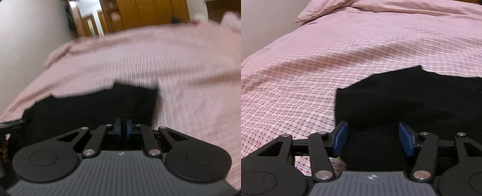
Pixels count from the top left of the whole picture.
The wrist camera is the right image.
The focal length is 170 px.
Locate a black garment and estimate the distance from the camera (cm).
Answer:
(440, 107), 16.9 cm

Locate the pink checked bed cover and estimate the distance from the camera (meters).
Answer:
(351, 54), 0.288 meters

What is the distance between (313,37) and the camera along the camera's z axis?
466 mm

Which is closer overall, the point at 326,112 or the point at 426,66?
the point at 326,112

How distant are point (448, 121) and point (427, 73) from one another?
10.2 centimetres

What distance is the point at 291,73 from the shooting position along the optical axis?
280 mm

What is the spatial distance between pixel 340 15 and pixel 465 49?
609 millimetres

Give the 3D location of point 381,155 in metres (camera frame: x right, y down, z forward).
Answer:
(0.016, 0.048, 0.132)

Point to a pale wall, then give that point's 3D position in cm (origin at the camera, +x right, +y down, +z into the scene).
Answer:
[251,3], at (-112.6, -91.5, 119.3)

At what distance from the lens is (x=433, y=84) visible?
0.211 metres

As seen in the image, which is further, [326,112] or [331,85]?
[331,85]

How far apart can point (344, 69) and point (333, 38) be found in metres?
0.195

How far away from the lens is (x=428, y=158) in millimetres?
73

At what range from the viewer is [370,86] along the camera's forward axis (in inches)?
8.50

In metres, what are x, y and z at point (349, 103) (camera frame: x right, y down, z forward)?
(-0.013, 0.006, 0.189)

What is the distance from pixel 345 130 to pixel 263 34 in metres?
1.812

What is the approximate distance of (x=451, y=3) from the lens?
70.9cm

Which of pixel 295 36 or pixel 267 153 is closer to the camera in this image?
pixel 267 153

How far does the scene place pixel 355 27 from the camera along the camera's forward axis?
1.658 ft

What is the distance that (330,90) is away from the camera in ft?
0.767
